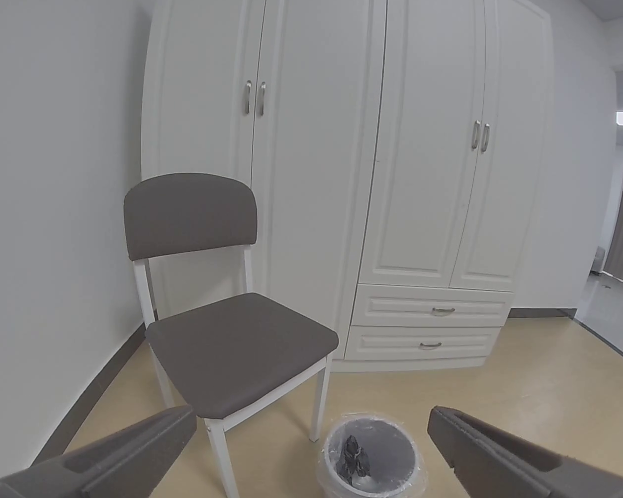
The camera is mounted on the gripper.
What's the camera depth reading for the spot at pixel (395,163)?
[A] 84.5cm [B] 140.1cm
A
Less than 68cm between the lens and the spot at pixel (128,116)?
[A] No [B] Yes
A
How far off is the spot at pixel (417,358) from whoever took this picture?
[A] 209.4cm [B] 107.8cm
B
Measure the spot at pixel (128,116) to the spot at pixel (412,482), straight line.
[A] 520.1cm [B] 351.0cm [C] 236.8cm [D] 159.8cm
D
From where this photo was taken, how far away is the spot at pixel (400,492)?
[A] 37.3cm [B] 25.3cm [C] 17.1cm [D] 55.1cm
A
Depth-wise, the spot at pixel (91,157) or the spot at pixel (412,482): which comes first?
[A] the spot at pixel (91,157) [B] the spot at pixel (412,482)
B
